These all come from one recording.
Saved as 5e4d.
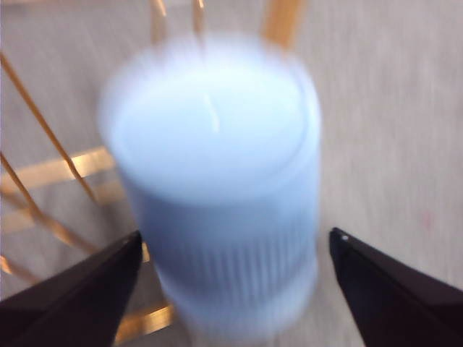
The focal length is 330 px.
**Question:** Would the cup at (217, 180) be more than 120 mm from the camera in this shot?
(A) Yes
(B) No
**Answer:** B

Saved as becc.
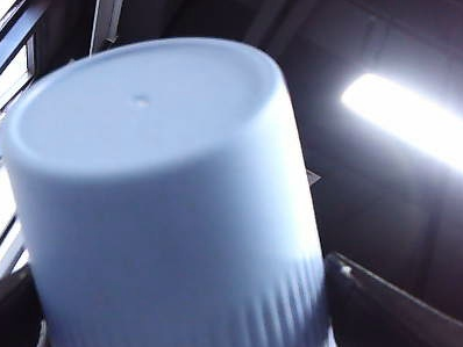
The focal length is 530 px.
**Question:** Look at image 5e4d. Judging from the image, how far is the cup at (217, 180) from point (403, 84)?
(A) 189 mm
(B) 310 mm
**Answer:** B

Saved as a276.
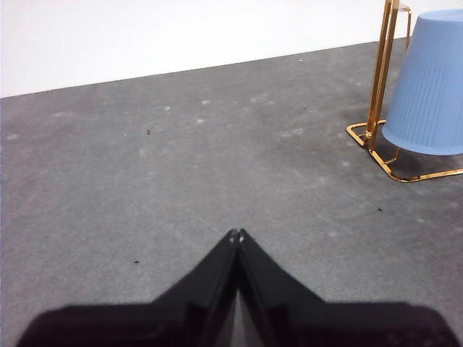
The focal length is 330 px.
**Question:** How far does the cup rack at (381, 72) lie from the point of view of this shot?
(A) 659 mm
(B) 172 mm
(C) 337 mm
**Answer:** C

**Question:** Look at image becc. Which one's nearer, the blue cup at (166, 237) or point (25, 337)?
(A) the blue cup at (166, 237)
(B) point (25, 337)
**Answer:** A

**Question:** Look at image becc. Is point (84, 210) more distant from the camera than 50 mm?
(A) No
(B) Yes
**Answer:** B

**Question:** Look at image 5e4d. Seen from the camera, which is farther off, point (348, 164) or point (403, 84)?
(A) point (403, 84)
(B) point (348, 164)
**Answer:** A

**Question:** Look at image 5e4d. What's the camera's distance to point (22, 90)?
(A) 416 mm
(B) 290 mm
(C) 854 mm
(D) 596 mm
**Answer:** B

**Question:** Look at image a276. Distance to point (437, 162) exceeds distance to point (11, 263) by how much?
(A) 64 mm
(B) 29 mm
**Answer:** A

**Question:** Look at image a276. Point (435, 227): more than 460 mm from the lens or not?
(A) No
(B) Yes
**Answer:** A

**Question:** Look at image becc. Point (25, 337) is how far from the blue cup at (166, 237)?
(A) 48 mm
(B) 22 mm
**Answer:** A

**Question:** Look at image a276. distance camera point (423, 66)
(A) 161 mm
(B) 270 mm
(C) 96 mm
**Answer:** B

